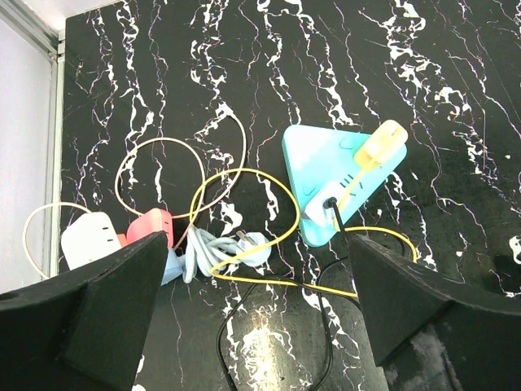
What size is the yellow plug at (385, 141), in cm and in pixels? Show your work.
True span ≈ 5.4 cm
Edge pixels: (362, 167), (400, 125)
Span in the image = √((400 - 362)² + (167 - 125)²) = 57 px
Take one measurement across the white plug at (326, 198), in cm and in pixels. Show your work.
True span ≈ 4.3 cm
Edge pixels: (314, 222), (335, 181)
Span in the image = √((335 - 314)² + (222 - 181)²) = 46 px
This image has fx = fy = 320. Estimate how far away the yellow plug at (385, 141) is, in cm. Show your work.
Distance from the camera = focal length × true span / span in the image = 320 × 5.4 / 57 = 30.3 cm
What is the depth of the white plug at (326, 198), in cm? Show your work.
Distance from the camera = focal length × true span / span in the image = 320 × 4.3 / 46 = 29.9 cm
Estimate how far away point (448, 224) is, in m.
0.343
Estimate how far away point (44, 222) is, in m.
0.447
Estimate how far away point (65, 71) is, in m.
0.507
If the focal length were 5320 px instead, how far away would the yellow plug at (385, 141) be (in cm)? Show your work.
Distance from the camera = focal length × true span / span in the image = 5320 × 5.4 / 57 = 504.0 cm
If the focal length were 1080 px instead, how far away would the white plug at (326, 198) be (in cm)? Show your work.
Distance from the camera = focal length × true span / span in the image = 1080 × 4.3 / 46 = 101.0 cm
